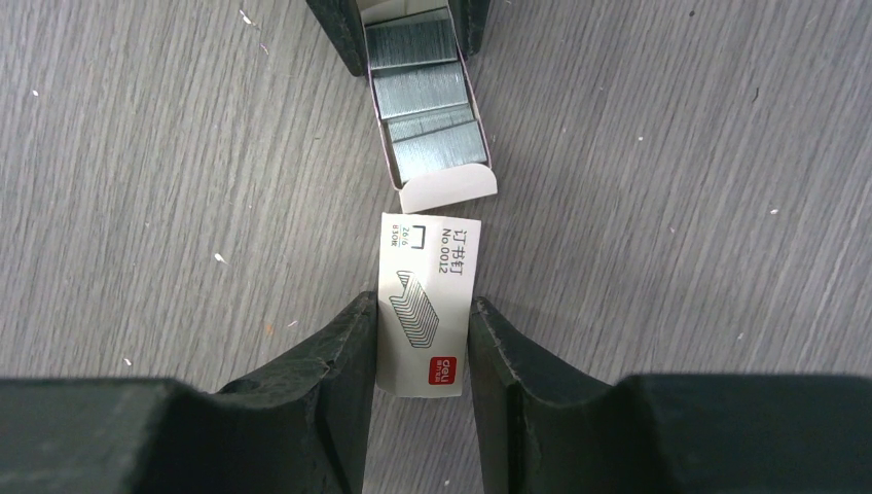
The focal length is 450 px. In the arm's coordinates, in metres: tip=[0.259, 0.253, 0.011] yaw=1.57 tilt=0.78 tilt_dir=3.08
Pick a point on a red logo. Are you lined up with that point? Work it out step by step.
Red logo: at (443, 364)
Going straight down, the gripper lands at: (421, 306)
Error right in the picture ≈ 0.006 m
Error up in the picture ≈ -0.014 m
Picture right, in the arm's axes = (cos(yaw), sin(yaw)) = (cos(1.57), sin(1.57)) = (0.001, 1.000)
Picture up, in the arm's axes = (-sin(yaw), cos(yaw)) = (-1.000, 0.001)
Move = error right × picture right + error up × picture up = 0.006 × (0.001, 1.000) + (-0.014) × (-1.000, 0.001) = (0.014, 0.006) m
Target = tip + move = (0.259, 0.253) + (0.014, 0.006) = (0.273, 0.259) m
Distance to move = √(0.014² + 0.006²) = 0.015 m
Lined up (within 0.02 m)? 0.015 < 0.02, so yes
